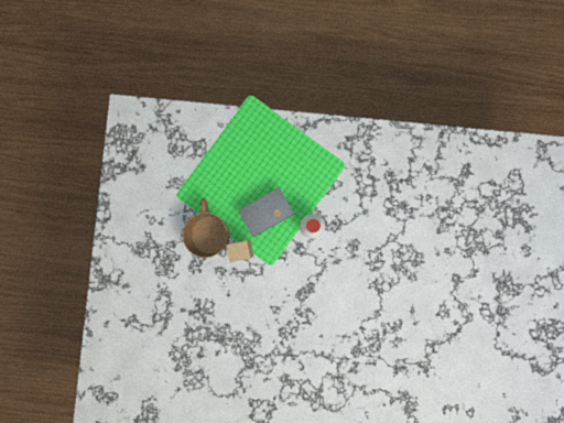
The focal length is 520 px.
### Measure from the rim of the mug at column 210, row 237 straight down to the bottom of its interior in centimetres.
8 cm

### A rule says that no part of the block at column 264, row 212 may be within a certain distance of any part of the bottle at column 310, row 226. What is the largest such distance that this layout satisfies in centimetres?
2 cm

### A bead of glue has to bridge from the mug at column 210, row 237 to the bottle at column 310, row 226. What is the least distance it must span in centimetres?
16 cm

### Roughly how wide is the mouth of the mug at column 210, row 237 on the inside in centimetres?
10 cm

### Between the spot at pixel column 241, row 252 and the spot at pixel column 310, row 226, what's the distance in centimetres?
15 cm

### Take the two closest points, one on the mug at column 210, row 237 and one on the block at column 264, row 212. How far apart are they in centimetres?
4 cm

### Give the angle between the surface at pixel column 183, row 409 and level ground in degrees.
0°

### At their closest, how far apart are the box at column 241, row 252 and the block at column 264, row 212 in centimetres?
1 cm

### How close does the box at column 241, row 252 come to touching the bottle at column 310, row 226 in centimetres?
12 cm

